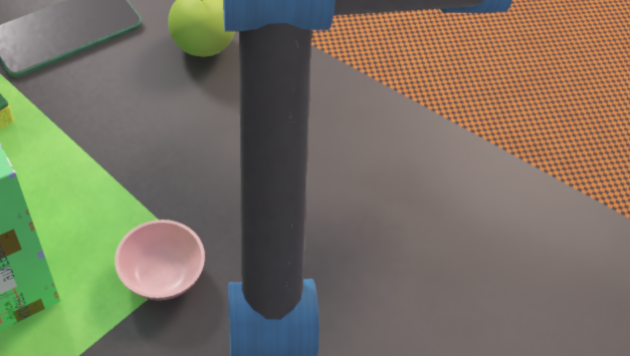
- Is the bowl at (160, 260) at less than 190 centimetres from the camera?
- Yes
- Given the phone at (62, 30) and the surface at (263, 150), return the one farther from the camera.
- The phone at (62, 30)
- What's the length of the vector from the bowl at (160, 260) to the surface at (78, 50)? No need to be exact. Say it as you would aloud.
- Twenty-eight centimetres
- Please identify which of the surface at (330, 44) and the surface at (78, 50) is nearest the camera.
- The surface at (78, 50)
